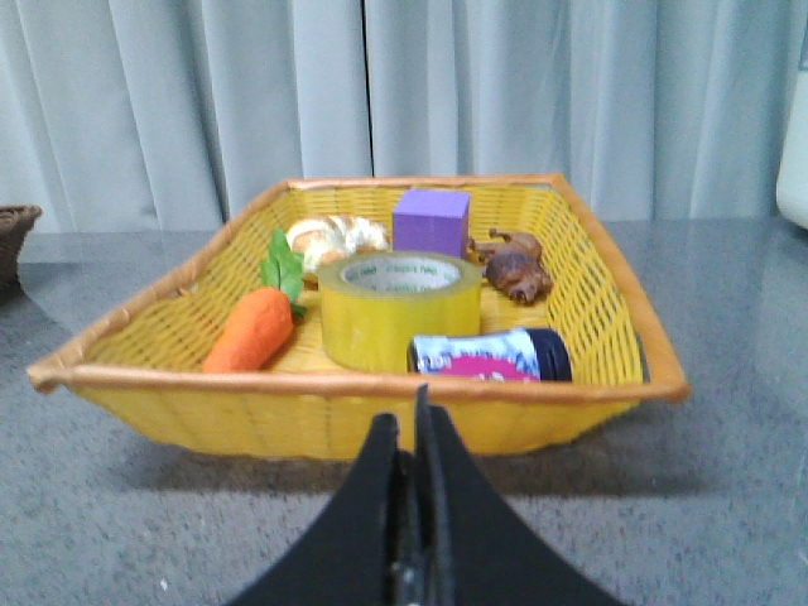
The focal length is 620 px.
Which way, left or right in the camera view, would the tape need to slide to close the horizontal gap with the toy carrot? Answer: left
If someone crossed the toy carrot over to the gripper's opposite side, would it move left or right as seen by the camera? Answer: right
